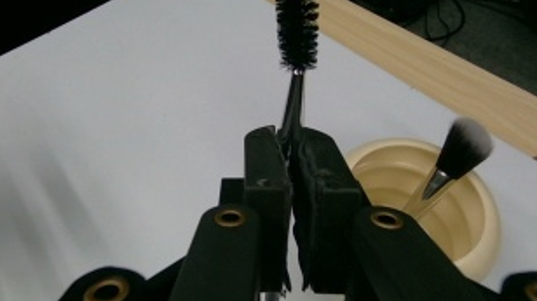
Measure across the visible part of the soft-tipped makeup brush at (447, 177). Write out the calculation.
True size ≈ 5.8 cm
Endpoints: (430, 208), (479, 124)
Size in the image = √((479 - 430)² + (208 - 124)²) = 97 px
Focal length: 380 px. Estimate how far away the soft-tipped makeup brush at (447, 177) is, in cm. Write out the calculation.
Depth = focal length × true size / size in the image = 380 × 5.8 / 97 = 22.7 cm
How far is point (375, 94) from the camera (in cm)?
39.7
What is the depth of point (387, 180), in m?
0.28
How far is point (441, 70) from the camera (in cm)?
43.7
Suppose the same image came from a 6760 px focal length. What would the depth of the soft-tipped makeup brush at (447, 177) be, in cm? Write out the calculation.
Depth = focal length × true size / size in the image = 6760 × 5.8 / 97 = 404.2 cm
